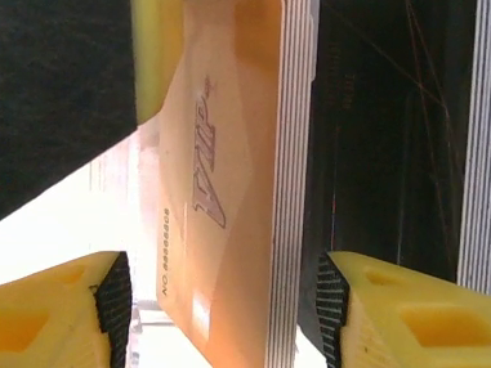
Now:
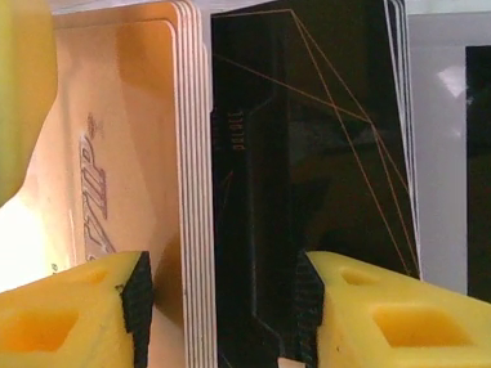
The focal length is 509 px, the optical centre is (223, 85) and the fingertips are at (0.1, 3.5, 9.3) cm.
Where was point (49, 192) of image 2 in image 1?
[168, 145]
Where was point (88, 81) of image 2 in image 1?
[207, 47]
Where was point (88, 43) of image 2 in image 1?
[210, 12]
